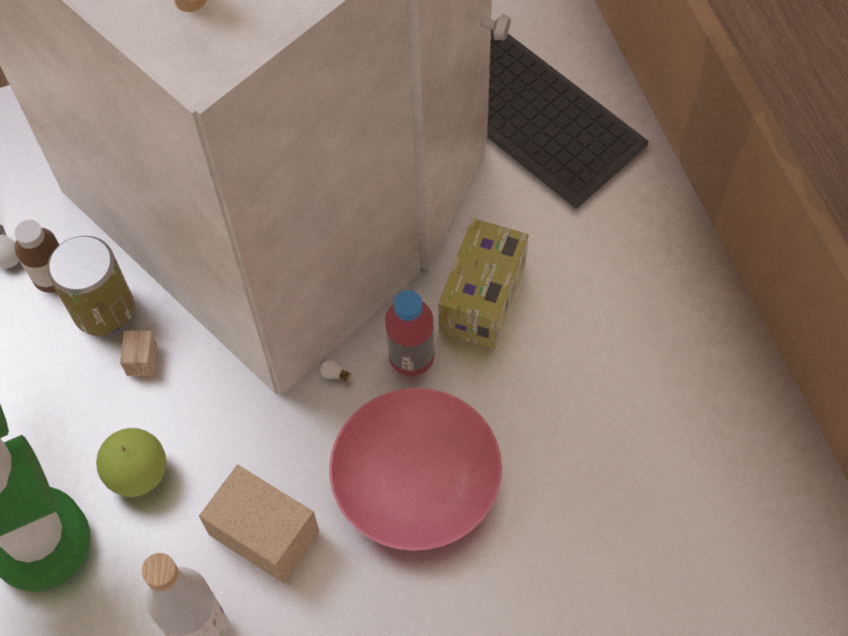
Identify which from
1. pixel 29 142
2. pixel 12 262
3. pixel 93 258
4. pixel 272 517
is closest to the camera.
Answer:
pixel 272 517

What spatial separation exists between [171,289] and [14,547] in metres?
0.353

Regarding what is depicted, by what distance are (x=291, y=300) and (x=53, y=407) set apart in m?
0.337

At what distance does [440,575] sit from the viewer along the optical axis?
4.583ft

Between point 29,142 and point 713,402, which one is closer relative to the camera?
point 713,402

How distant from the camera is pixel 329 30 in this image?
108.2cm

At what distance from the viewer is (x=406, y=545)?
1379 millimetres

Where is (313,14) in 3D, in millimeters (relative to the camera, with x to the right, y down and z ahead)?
(-89, -244, 1065)

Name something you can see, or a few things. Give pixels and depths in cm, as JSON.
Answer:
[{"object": "bowl", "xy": [415, 469], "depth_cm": 144.8}, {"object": "bottle", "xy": [410, 334], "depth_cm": 141.9}]

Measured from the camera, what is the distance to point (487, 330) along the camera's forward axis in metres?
1.480

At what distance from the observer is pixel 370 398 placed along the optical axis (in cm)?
149.2

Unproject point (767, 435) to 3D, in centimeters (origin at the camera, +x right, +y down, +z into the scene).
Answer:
(37.8, 12.9, 146.1)

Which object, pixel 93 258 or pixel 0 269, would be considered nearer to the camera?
pixel 93 258

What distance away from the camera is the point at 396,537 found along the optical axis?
139.5 cm

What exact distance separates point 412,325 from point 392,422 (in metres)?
0.120

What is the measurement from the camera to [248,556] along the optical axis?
1.391 meters

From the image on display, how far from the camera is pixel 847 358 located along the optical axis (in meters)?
1.340

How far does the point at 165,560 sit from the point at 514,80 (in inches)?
31.29
